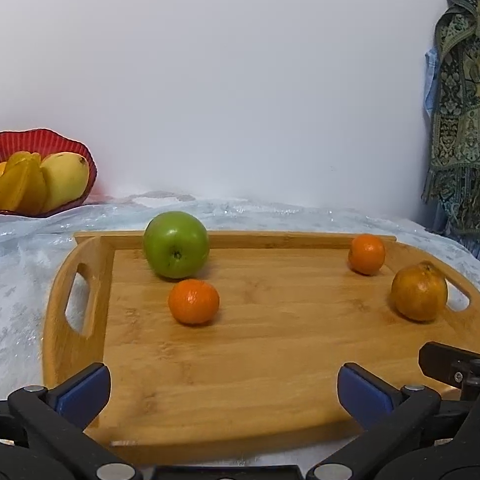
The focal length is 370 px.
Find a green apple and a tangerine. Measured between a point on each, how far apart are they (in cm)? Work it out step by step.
Green apple: pixel (174, 237), depth ≈ 30.2 cm
Tangerine: pixel (193, 300), depth ≈ 25.6 cm
Gap in the image plane ≈ 5.3 cm
Depth gap = 30.2 - 25.6 = 4.6 cm
Total distance = √(gap in the image plane² + depth gap²) = √(5.3² + 4.6²) = 7.0 cm
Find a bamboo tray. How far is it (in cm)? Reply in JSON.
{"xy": [246, 383], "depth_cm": 22.4}
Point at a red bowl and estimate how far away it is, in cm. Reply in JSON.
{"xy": [42, 141], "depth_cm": 55.0}
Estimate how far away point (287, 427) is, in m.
0.175
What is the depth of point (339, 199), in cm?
76.2
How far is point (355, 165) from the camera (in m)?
0.730
